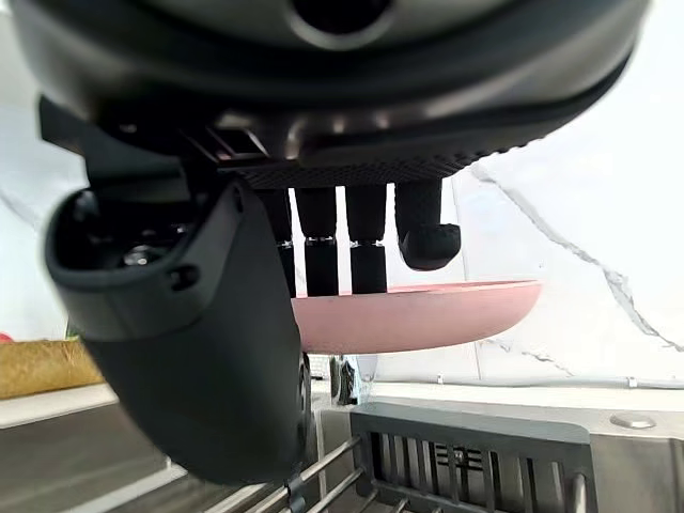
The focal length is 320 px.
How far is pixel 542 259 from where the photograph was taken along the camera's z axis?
0.402m

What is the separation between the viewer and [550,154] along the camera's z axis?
0.406 metres

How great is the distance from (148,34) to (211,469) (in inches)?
3.01

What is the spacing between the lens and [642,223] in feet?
1.163

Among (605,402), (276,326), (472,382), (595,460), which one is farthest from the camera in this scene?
(472,382)

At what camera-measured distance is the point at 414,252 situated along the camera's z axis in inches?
4.63

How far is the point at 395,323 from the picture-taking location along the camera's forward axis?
3.58 inches

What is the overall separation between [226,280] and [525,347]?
0.440 m

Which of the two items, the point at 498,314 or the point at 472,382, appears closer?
the point at 498,314

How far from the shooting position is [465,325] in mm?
94

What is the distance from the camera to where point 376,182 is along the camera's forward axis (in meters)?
0.108

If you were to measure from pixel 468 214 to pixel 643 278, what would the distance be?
20.5 centimetres

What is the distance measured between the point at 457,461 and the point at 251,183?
0.286 meters

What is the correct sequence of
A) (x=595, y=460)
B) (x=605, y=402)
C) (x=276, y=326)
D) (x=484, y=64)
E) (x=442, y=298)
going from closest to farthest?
(x=484, y=64) < (x=276, y=326) < (x=442, y=298) < (x=595, y=460) < (x=605, y=402)

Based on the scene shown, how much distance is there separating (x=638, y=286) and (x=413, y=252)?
1.250 ft

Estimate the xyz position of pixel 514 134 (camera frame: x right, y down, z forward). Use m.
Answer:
(0.028, -0.022, 0.054)

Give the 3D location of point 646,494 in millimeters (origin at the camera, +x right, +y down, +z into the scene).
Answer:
(200, 155, 207)

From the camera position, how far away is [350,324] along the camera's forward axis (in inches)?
3.62

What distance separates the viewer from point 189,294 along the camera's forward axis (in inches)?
1.87

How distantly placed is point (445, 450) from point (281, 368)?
262 millimetres

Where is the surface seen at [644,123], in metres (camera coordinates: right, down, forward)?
(0.340, -0.160, 0.359)

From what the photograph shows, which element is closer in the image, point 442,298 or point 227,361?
point 227,361

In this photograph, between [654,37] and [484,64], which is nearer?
[484,64]
